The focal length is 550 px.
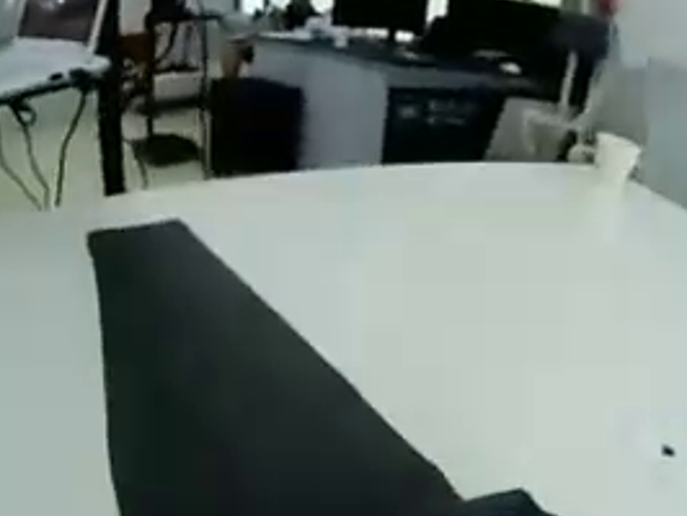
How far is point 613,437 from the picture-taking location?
28.0 centimetres

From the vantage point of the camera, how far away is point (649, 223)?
66.8 cm

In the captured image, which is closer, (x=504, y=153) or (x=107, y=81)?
(x=107, y=81)

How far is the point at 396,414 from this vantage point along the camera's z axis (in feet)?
0.920

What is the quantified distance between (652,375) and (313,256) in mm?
273

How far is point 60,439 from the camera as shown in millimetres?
233

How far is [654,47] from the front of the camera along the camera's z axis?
1988mm

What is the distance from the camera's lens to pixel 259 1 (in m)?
5.424

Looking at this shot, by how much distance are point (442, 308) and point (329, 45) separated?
2.125 metres

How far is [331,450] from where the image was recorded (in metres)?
0.248

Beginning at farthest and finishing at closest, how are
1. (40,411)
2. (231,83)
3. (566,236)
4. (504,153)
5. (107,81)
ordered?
(231,83), (504,153), (107,81), (566,236), (40,411)

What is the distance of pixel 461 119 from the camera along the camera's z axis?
219.9cm

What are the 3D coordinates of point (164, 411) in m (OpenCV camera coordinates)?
(-0.091, 0.076, 0.258)

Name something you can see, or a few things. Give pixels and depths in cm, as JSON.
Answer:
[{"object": "white table", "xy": [541, 326], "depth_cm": 38.2}, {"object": "dark cloth", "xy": [225, 419], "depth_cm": 25.8}]

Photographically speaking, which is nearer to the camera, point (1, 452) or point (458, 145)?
point (1, 452)

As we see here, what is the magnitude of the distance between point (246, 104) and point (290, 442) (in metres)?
2.485

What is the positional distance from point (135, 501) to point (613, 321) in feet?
1.223

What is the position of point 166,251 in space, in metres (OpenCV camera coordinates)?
(-0.139, -0.008, 0.418)
